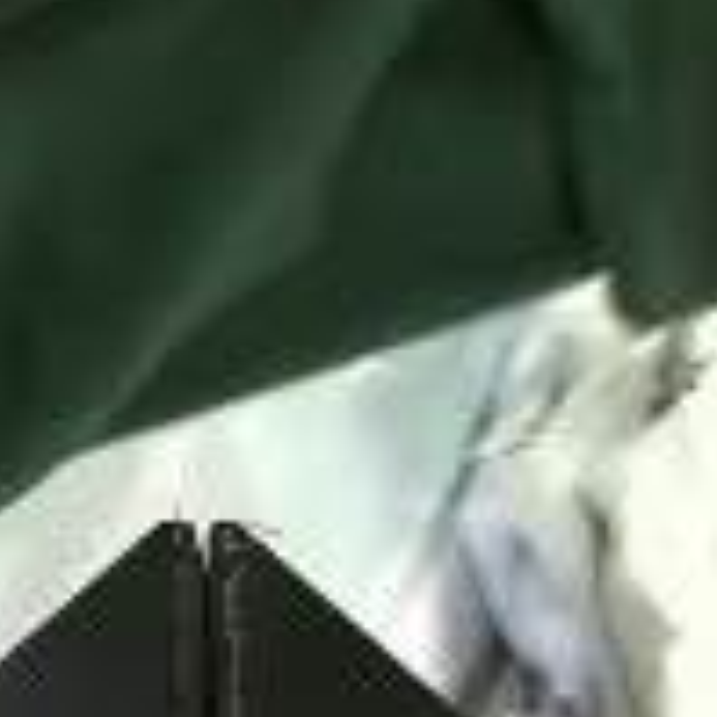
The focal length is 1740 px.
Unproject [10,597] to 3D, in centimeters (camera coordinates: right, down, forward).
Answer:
(-7.5, 5.2, 37.5)

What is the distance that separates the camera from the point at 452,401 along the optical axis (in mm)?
580

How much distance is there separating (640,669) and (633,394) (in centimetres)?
9.6

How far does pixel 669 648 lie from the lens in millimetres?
614

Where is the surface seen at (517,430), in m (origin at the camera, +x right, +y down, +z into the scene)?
(0.055, 0.025, 0.606)

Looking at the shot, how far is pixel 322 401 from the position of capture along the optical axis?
1.638 feet

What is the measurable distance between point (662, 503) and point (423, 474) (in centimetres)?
9.4

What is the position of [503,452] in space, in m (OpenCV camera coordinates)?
(0.049, 0.032, 0.599)

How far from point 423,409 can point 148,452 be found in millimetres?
154

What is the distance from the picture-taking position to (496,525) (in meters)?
0.600

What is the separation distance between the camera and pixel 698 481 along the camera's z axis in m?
0.619

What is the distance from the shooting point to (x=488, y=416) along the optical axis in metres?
0.606

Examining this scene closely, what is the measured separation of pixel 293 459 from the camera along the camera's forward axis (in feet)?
1.594

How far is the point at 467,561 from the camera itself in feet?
1.964

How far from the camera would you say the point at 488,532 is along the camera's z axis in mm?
599
